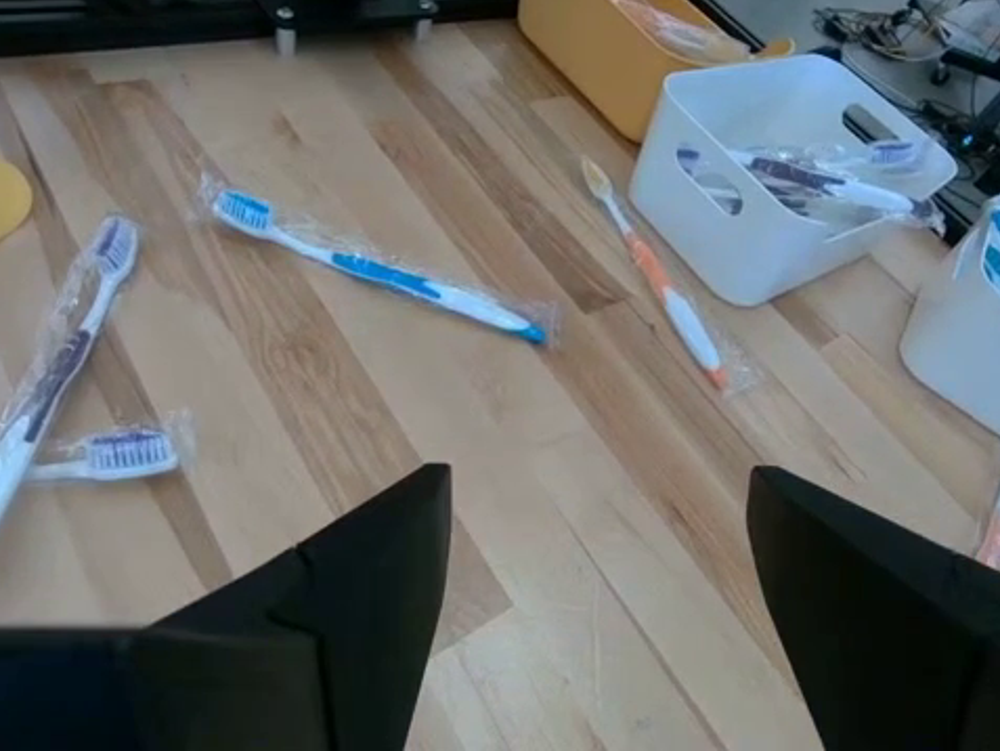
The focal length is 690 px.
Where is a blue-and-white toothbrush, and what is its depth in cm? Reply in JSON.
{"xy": [246, 212], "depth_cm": 34.6}
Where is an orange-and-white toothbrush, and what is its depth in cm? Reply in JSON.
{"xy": [678, 309], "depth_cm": 40.8}
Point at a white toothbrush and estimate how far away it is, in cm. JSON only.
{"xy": [3, 464], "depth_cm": 24.3}
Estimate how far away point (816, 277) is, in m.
0.480
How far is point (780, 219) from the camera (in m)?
0.376
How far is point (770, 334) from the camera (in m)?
0.431
